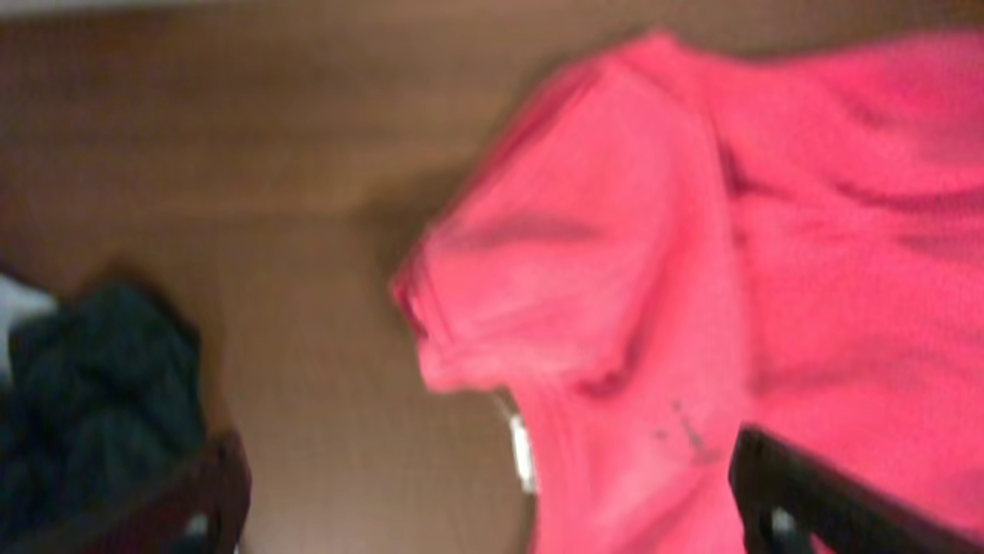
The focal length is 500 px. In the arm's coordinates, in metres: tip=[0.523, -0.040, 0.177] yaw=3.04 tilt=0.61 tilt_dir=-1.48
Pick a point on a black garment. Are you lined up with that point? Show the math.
Black garment: at (100, 423)
Spot straight below the gripper: (535, 384)
Gap right in the picture ≈ -0.243 m
Gap up in the picture ≈ -0.025 m
Picture right, in the arm's axes = (cos(yaw), sin(yaw)) = (cos(3.04), sin(3.04)) = (-0.995, 0.101)
Picture up, in the arm's axes = (-sin(yaw), cos(yaw)) = (-0.101, -0.995)
Move = gap right · picture right + gap up · picture up = -0.243 · (-0.995, 0.101) + (-0.025) · (-0.101, -0.995) = (0.244, 0.000) m
Goal = tip + move = (0.523, -0.040) + (0.244, 0.000) = (0.767, -0.040) m
Length of the move = √(0.244² + 0.000²) = 0.244 m
Lined up (within 0.02 m)? 0.244 ≥ 0.02, so no
